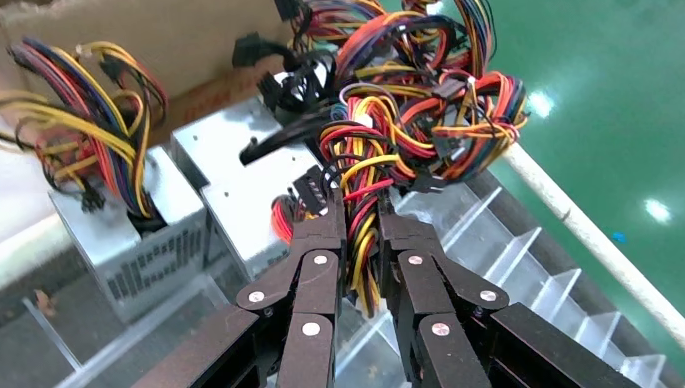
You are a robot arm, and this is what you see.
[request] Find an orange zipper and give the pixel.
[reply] This photo doesn't show any orange zipper.
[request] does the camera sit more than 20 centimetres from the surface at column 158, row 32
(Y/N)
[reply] Y.
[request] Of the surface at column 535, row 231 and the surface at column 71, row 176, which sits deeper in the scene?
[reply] The surface at column 535, row 231.
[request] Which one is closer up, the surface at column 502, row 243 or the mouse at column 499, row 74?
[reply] I can't spot any mouse.
